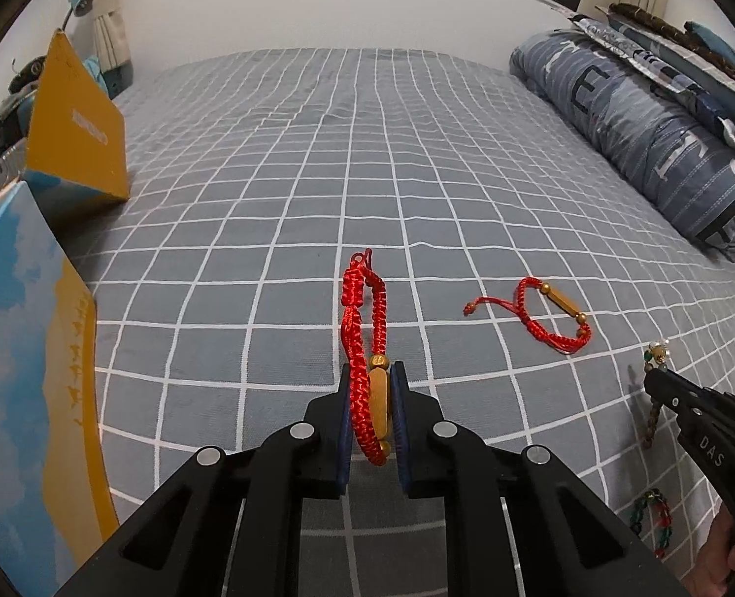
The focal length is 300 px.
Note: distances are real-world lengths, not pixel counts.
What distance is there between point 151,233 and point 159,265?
52 mm

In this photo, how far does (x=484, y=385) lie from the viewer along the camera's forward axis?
0.154 metres

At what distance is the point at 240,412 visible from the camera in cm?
13.5

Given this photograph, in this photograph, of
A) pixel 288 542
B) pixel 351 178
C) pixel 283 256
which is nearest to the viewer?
pixel 288 542

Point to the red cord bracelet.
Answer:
(367,333)

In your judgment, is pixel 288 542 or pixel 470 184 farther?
pixel 470 184

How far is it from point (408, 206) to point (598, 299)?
0.631 feet

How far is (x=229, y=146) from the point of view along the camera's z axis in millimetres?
349

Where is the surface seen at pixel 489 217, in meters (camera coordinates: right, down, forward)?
(0.116, -0.078, 0.266)

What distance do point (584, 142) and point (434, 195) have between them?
672 millimetres

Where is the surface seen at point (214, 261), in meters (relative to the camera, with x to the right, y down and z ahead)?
(-0.113, -0.028, 0.202)

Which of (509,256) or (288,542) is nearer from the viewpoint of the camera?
(288,542)

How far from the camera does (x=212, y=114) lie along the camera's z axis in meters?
0.457

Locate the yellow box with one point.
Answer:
[76, 126]

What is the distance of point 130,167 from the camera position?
1.073 ft

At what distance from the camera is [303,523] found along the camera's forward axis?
106 millimetres

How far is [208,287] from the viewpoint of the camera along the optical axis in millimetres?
185

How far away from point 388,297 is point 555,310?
0.414ft

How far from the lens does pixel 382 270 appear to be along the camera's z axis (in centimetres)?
20.6
